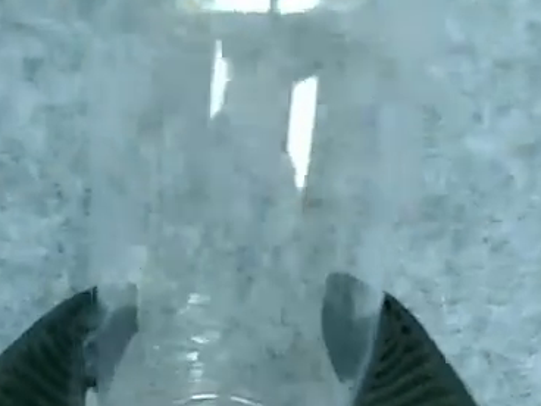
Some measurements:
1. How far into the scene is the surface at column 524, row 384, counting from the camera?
13.2 centimetres
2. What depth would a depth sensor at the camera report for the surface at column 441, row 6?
10.1 centimetres
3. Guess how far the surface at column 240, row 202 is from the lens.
10.7 centimetres
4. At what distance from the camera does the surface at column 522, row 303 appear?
12.4 centimetres
